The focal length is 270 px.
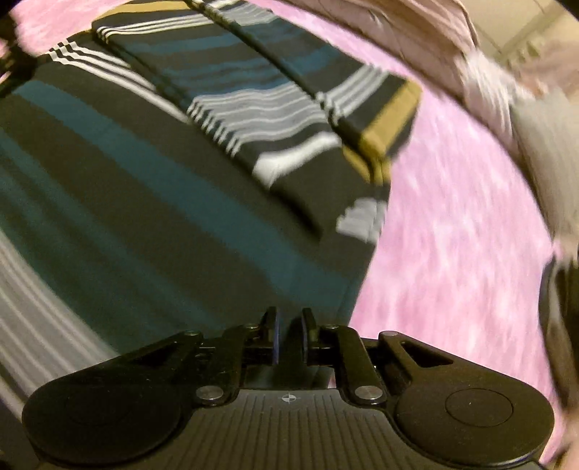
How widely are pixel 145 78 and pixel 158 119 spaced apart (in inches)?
2.78

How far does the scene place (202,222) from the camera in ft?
0.54

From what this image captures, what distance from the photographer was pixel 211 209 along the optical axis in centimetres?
17.1

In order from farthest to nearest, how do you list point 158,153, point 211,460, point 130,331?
1. point 158,153
2. point 130,331
3. point 211,460

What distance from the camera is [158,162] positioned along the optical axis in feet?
0.56

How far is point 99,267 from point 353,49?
19.78 inches

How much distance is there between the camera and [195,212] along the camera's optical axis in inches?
6.54

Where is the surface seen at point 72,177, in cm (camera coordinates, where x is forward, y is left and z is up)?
(14.0, 15.8, 4.4)

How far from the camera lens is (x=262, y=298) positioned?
15.7 centimetres

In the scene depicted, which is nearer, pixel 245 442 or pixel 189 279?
pixel 245 442

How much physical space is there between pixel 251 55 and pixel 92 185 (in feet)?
0.81

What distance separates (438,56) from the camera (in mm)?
391

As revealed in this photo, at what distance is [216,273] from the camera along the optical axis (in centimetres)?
15.5

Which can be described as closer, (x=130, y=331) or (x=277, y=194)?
(x=130, y=331)

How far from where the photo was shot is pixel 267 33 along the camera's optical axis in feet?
1.01

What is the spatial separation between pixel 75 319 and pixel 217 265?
99 mm

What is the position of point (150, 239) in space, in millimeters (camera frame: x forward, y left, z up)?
(148, 87, -2)

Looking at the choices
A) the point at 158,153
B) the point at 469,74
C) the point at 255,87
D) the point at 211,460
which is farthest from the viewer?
the point at 469,74

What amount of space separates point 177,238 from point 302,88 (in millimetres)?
223

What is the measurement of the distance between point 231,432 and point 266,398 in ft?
0.04

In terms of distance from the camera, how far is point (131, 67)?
0.660 feet

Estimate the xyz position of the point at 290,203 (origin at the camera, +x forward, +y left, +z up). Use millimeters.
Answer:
(193, -1, 23)

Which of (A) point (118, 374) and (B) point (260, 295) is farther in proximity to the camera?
(B) point (260, 295)
